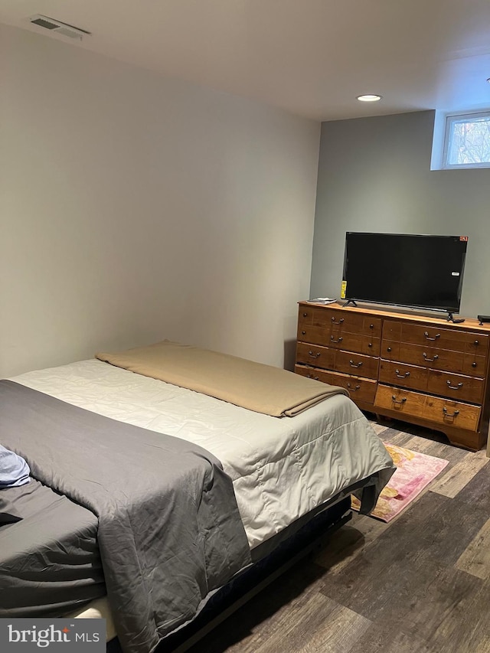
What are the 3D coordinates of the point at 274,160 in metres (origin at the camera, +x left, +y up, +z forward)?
(-0.24, 1.34, 4.41)

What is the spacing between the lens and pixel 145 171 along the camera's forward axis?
348 centimetres

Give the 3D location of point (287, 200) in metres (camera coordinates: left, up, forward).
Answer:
(-0.36, 1.06, 4.62)

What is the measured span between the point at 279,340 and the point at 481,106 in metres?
2.38

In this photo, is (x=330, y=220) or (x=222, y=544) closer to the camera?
(x=222, y=544)

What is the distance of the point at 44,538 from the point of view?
1.40m

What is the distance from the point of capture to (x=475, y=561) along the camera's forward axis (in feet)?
8.29

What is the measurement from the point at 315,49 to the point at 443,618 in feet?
8.75

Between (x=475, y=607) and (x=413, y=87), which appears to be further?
(x=413, y=87)

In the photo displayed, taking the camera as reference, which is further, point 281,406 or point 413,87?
point 413,87

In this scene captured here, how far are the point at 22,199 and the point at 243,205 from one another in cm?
180

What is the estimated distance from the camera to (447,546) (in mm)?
2648

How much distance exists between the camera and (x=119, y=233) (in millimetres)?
3393

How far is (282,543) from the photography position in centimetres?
219

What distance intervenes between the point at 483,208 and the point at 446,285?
625 millimetres

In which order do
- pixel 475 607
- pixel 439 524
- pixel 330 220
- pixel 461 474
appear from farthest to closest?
pixel 330 220
pixel 461 474
pixel 439 524
pixel 475 607

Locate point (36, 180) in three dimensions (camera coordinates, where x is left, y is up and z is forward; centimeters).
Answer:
(111, 78, 292)

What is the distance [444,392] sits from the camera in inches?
152

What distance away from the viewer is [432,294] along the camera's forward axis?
4.03 meters

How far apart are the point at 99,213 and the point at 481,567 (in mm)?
2742

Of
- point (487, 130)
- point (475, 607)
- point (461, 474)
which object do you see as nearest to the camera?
point (475, 607)

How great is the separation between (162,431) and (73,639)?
2.77ft

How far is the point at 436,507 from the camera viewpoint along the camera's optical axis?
3.03 metres
